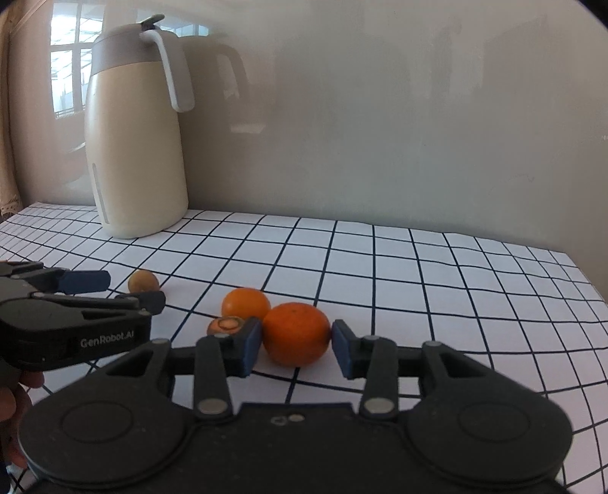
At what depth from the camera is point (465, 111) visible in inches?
10.38

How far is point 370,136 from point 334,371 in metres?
0.266

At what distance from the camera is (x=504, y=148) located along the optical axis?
0.269m

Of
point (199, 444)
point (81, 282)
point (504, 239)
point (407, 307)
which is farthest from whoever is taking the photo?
point (504, 239)

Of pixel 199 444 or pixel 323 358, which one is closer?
pixel 199 444

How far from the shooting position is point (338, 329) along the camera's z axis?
0.396 ft

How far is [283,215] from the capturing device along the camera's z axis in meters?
0.386

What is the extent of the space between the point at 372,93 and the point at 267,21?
16.0 cm

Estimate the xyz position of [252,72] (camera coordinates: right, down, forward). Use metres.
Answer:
(-0.057, -0.232, 0.295)

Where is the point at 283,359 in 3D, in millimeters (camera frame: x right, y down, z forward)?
(-8, 52, 142)

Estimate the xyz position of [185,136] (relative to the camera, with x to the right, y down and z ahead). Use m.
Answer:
(-0.160, -0.174, 0.353)

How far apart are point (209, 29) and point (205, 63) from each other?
0.051m

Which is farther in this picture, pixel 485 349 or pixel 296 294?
pixel 296 294

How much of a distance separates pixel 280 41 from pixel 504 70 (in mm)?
281

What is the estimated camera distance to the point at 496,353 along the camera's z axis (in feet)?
0.558

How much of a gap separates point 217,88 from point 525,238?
481 mm

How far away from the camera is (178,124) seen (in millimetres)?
310

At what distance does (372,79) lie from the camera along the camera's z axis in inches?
10.77

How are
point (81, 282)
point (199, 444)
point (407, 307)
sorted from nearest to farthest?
point (199, 444) → point (81, 282) → point (407, 307)

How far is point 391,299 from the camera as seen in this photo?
230 mm

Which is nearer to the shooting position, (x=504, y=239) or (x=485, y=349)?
(x=485, y=349)

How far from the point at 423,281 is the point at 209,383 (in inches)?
9.20

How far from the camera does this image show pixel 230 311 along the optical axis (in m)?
0.188
